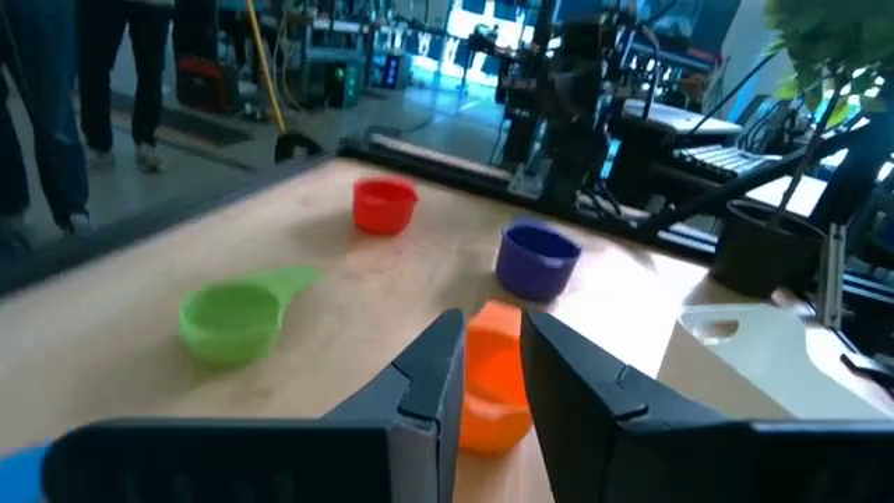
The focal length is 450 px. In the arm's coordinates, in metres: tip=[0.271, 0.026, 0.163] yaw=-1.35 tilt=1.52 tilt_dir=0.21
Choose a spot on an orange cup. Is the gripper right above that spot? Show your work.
Orange cup: at (495, 428)
Spot straight below the gripper: below the picture
Offset right in the picture ≈ 0.042 m
Offset up in the picture ≈ 0.106 m
Picture right, in the arm's axes = (cos(yaw), sin(yaw)) = (cos(-1.35), sin(-1.35)) = (0.219, -0.976)
Picture up, in the arm's axes = (-sin(yaw), cos(yaw)) = (0.976, 0.219)
Move = offset right × picture right + offset up × picture up = 0.042 × (0.219, -0.976) + 0.106 × (0.976, 0.219) = (0.113, -0.018) m
Goal = tip + move = (0.271, 0.026) + (0.113, -0.018) = (0.384, 0.008) m
Distance to move = √(0.113² + (-0.018)²) = 0.114 m
Lined up (within 0.02 m)? 0.114 ≥ 0.02, so no
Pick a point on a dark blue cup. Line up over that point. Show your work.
Dark blue cup: at (525, 277)
Spot straight below the gripper: below the picture
Offset right in the picture ≈ 0.091 m
Offset up in the picture ≈ 0.313 m
Picture right, in the arm's axes = (cos(yaw), sin(yaw)) = (cos(-1.35), sin(-1.35)) = (0.219, -0.976)
Picture up, in the arm's axes = (-sin(yaw), cos(yaw)) = (0.976, 0.219)
Move = offset right × picture right + offset up × picture up = 0.091 × (0.219, -0.976) + 0.313 × (0.976, 0.219) = (0.325, -0.020) m
Goal = tip + move = (0.271, 0.026) + (0.325, -0.020) = (0.596, 0.006) m
Distance to move = √(0.325² + (-0.020)²) = 0.326 m
Lined up before moving (within 0.02 m)? 0.326 ≥ 0.02, so no
